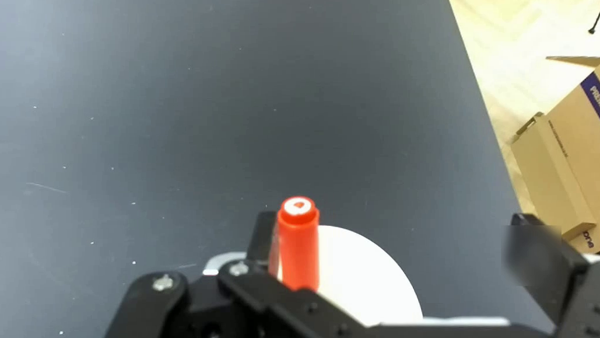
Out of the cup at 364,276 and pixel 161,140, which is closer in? The cup at 364,276, I think.
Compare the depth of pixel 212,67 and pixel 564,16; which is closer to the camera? Pixel 212,67, I think.
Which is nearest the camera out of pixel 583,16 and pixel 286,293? Looks like pixel 286,293.
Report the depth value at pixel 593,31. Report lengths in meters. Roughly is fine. Its depth is about 2.4m.
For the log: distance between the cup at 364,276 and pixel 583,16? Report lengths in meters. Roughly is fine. 3.0m or so.
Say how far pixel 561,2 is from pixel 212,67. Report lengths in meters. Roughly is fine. 2.8m or so.
